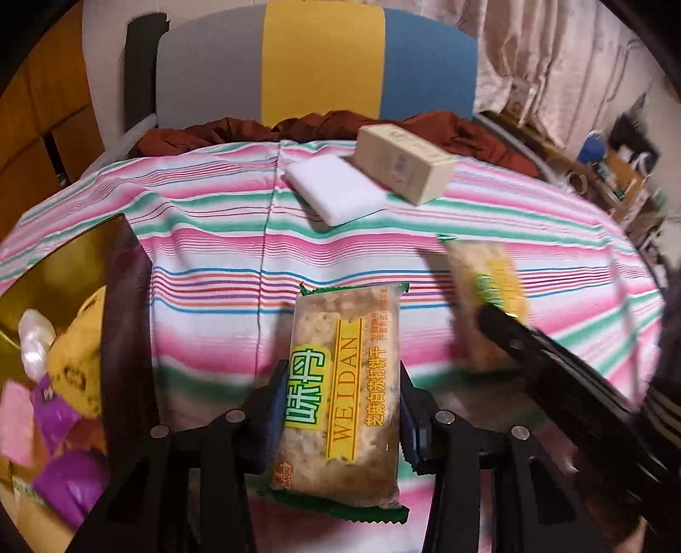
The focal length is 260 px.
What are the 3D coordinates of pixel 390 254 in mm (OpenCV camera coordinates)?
(40, -33, 196)

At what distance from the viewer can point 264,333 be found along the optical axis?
14.9 centimetres

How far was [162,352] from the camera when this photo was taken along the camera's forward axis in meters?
0.13

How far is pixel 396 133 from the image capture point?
0.778 feet

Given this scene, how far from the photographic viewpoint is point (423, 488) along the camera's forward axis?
0.344ft

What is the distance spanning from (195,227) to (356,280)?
14.0 centimetres

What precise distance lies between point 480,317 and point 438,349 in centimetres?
3.3

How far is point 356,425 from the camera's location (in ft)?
0.28

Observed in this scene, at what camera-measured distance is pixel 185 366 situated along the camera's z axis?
127mm

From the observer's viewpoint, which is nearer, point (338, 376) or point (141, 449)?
point (141, 449)

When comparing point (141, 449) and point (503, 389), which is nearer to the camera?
point (141, 449)

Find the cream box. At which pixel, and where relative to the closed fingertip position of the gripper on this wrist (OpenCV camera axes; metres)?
(404, 165), offset (0.064, -0.161, 0.092)

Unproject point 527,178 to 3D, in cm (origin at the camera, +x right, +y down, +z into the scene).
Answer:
(36.7, -23.0, 37.0)

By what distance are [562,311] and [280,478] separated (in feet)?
0.89

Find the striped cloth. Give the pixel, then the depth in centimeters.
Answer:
[204,255], 17.3 centimeters

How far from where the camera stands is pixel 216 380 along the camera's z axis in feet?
0.42

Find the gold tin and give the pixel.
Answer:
[55, 272]

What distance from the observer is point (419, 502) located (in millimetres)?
100

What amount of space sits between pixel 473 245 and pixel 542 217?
0.25 meters
